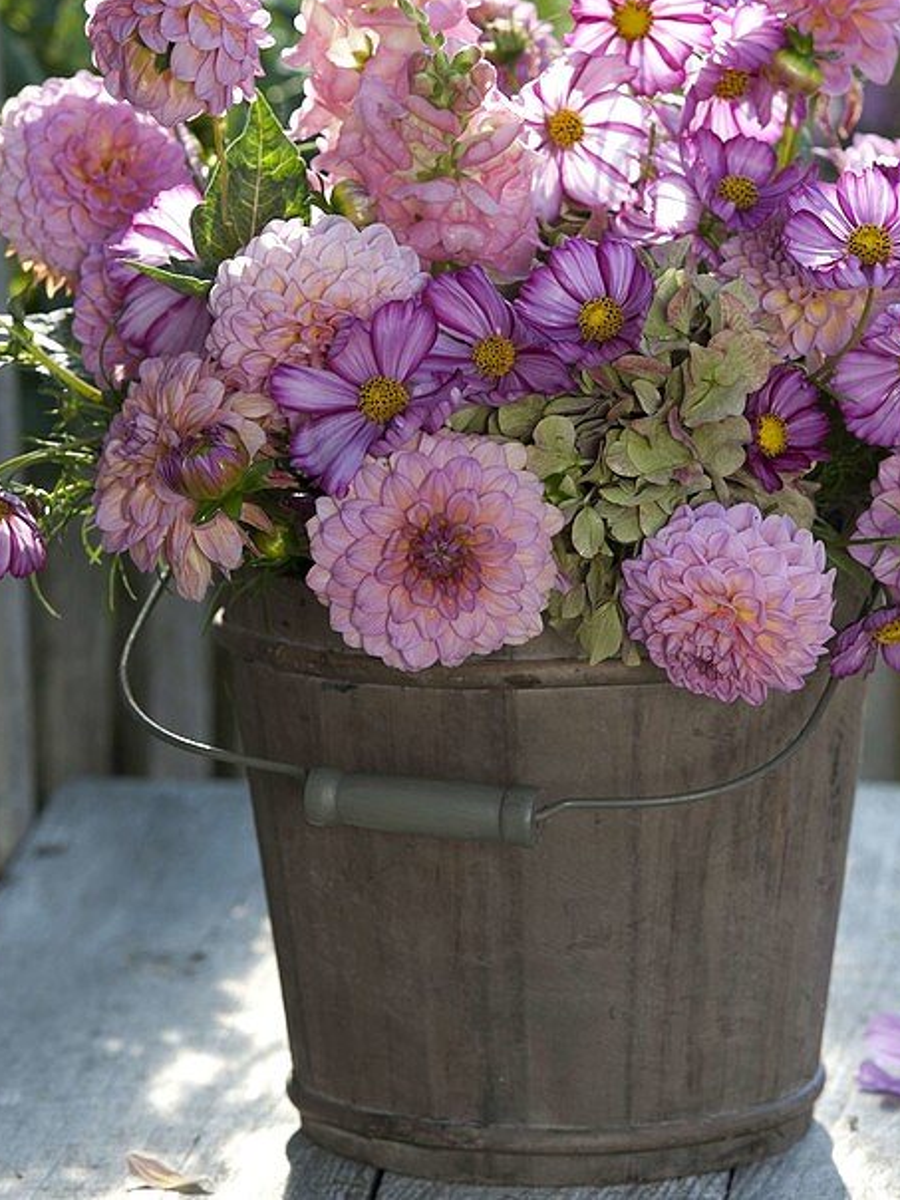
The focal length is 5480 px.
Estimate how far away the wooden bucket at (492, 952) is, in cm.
215.1
